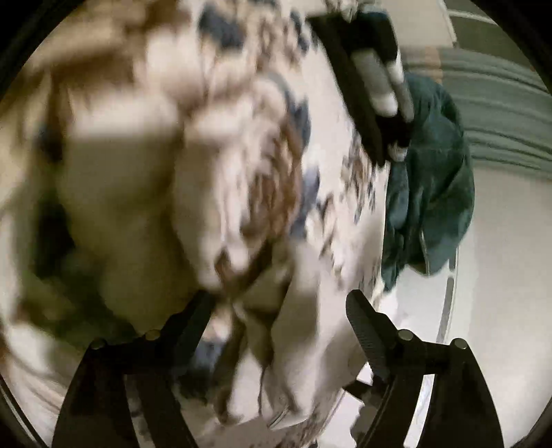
Operator: How far does the camera sit from the flowered blanket @ [155, 155]?
Robot: 84 millimeters.
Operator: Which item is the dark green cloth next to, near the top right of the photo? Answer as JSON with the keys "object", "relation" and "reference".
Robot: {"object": "dark green cloth", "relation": "next to", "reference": "black and white cloth"}
Operator: Compute the norm of the vector from the flowered blanket @ [155, 155] to the dark green garment @ [431, 179].
Robot: Close to 746 millimeters.
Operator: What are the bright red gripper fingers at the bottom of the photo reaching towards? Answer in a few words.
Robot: The fingers are black, not red; they're at a pale crumpled cloth.
Operator: Say whether the surface at [213, 159] is located less than 200 millimeters from the camera that shot this. Answer yes or no.
Robot: yes
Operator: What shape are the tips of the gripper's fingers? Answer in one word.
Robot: Rounded
Operator: please estimate depth for the surface at [112, 299]
Robot: About 75 millimeters.
